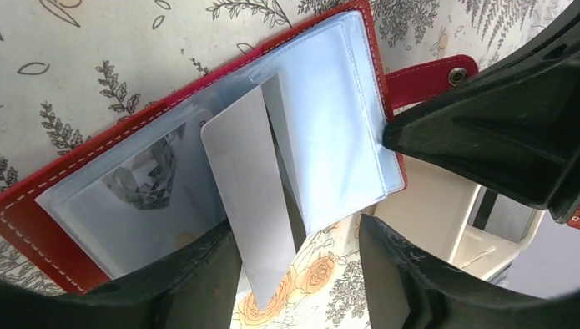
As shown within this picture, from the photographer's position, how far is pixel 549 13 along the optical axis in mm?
354

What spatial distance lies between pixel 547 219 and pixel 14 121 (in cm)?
78.2

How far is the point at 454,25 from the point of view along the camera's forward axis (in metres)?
0.236

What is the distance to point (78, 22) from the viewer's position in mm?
101

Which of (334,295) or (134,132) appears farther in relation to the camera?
(334,295)

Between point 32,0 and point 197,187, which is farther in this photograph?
point 197,187

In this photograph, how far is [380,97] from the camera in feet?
0.570

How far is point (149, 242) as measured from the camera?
12.0 cm

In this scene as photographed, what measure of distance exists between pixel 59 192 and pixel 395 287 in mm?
95

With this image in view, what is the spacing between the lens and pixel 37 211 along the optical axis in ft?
0.338

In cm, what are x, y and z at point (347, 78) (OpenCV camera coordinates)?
(2.6, -3.8, 16.1)

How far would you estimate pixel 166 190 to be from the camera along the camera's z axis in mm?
120

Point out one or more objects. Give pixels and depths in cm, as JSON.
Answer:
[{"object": "pale blue-grey credit card", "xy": [253, 191], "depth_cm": 13.5}]

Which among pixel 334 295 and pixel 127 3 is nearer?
pixel 127 3

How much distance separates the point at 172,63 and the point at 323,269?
15.5 centimetres

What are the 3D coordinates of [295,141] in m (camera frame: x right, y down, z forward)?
(0.002, -0.010, 0.154)

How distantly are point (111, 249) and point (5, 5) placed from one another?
69mm

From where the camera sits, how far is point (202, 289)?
0.301 feet
